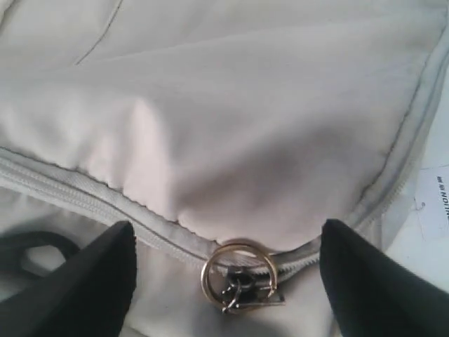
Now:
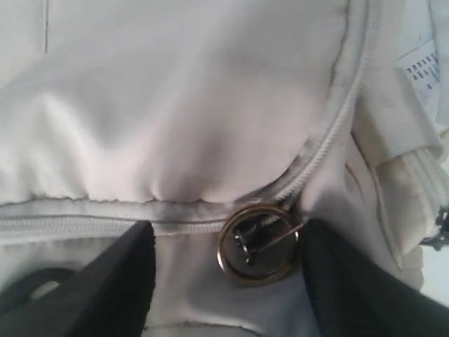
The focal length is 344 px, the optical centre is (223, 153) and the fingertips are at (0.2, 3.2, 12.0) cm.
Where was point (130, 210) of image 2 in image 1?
[152, 221]
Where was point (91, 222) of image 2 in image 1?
[114, 213]
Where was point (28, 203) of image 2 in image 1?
[70, 171]
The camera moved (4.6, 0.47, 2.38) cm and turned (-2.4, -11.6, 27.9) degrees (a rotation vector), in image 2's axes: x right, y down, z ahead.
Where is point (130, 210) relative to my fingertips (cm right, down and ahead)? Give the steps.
Match in image 1: (152, 221)
Lens distortion: small
Corrected for the turn = (152, 221) rotated by (2.4, 11.6, -27.9) degrees = (256, 214)
Parallax in x = 256 - 130 = 126 px
Pixels from centre = 256 - 223 = 33 px
Depth = (focal length * move right - pixels from centre * move ahead) / parallax = (344 * 4.6 - 33 * 2.38) / 126 = (1582.4 - 78.54) / 126 = 1503.86 / 126 = 11.9 cm
Right of the camera = (x - centre x) * depth / focal length = (130 - 223) * 11.9 / 344 = -3.2 cm
Down from the camera = (y - centre y) * depth / focal length = (210 - 153) * 11.9 / 344 = 2.0 cm
Offset = (right, down, depth) - fingertips = (-3.2, 2.0, 11.9) - (0.2, 3.2, 12.0) = (-3.4, -1.2, -0.1) cm
Between the fingers? maybe
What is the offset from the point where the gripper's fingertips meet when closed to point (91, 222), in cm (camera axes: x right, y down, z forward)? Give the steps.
Match in image 1: (114, 213)
Lens distortion: small
Corrected for the turn = (114, 213) rotated by (2.4, 11.6, -27.9) degrees = (220, 223)
Parallax in x = 220 - 91 = 129 px
Pixels from centre = 220 - 223 = -3 px
Depth = (focal length * move right - pixels from centre * move ahead) / parallax = (344 * 4.6 - (-3) * 2.38) / 129 = (1582.4 - (-7.14)) / 129 = 1589.54 / 129 = 12.3 cm
Right of the camera = (x - centre x) * depth / focal length = (91 - 223) * 12.3 / 344 = -4.7 cm
Down from the camera = (y - centre y) * depth / focal length = (222 - 153) * 12.3 / 344 = 2.5 cm
Offset = (right, down, depth) - fingertips = (-4.7, 2.5, 12.3) - (0.2, 3.2, 12.0) = (-4.9, -0.7, 0.3) cm
Between the fingers? maybe
